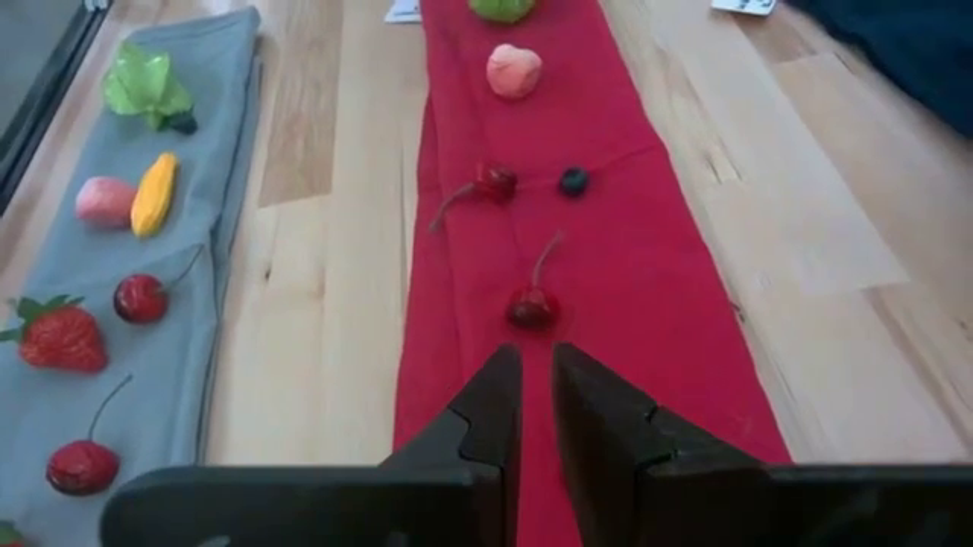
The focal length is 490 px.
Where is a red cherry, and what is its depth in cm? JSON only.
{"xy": [140, 294], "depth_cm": 24.2}
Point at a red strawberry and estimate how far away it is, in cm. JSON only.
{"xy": [58, 335], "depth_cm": 23.1}
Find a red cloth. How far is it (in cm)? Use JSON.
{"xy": [630, 275], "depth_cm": 22.0}
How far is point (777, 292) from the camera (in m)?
0.21
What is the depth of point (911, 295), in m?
0.20
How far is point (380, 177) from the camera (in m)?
0.29
